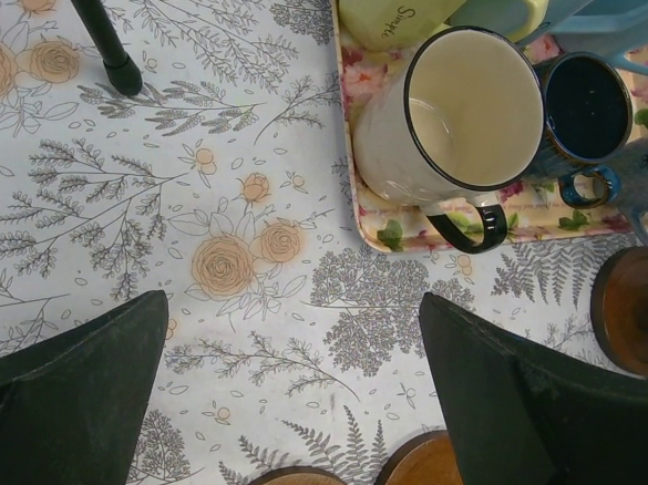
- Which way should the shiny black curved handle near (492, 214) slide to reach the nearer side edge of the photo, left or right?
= right
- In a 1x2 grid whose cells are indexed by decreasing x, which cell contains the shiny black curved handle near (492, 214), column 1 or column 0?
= column 0
